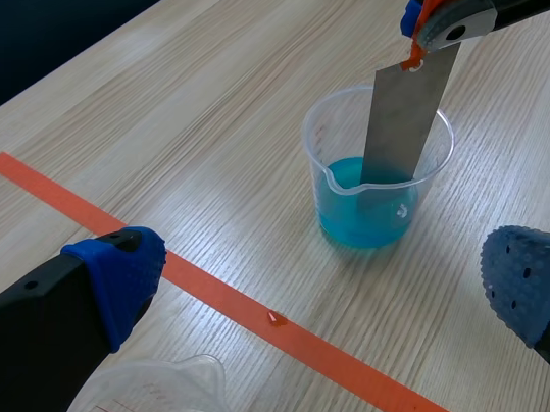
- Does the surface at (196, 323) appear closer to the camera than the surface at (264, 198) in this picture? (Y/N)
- Y.
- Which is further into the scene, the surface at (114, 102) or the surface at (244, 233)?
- The surface at (114, 102).
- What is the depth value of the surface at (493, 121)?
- 36.9 centimetres.
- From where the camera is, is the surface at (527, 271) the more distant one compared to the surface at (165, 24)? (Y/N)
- N.
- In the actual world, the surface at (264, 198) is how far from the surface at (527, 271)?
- 25.7 centimetres.
